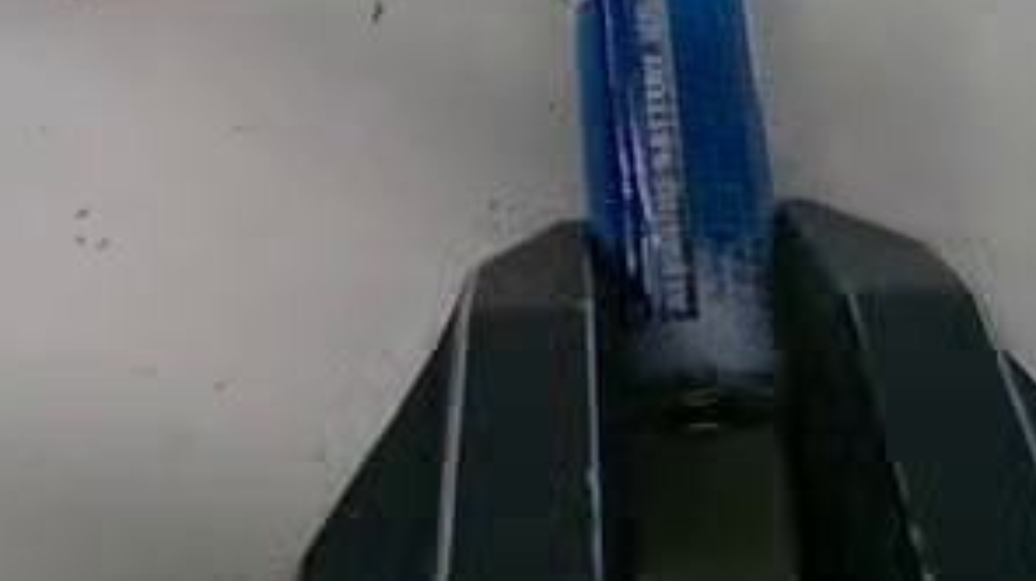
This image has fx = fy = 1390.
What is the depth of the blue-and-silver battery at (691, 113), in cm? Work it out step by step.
Physical size ≈ 1.3 cm
Opposite edges: (581, 123), (762, 107)
Size in pixels = sqrt((762 - 581)^2 + (123 - 107)^2) = 182 px
Depth = focal length * physical size / size in pixels = 1390 * 1.3 / 182 = 9.9 cm
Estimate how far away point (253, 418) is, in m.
0.095
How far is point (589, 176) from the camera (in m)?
0.100
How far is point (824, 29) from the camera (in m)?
0.110
